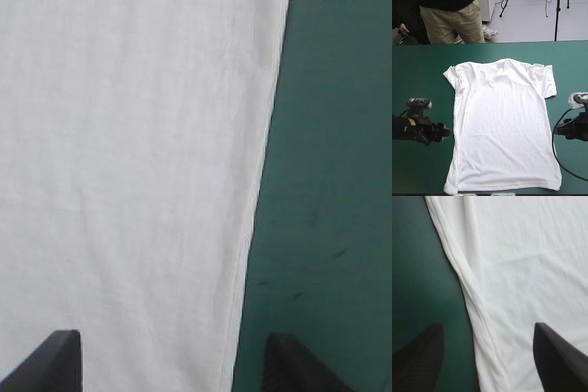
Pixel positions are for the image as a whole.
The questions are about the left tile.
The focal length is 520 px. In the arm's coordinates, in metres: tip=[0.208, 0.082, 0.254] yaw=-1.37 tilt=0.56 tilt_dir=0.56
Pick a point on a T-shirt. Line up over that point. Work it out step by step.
T-shirt: at (39, 160)
Spot straight below the gripper: (234, 339)
Error right in the picture ≈ -0.120 m
Error up in the picture ≈ 0.106 m
Picture right, in the arm's axes = (cos(yaw), sin(yaw)) = (cos(-1.37), sin(-1.37)) = (0.199, -0.980)
Picture up, in the arm's axes = (-sin(yaw), cos(yaw)) = (0.980, 0.199)
Move = error right · picture right + error up · picture up = -0.120 · (0.199, -0.980) + 0.106 · (0.980, 0.199) = (0.080, 0.139) m
Target = tip + move = (0.208, 0.082) + (0.080, 0.139) = (0.288, 0.221) m
Length of the move = √(0.080² + 0.139²) = 0.160 m
Already lined up (within 0.02 m)? 0.160 ≥ 0.02, so no
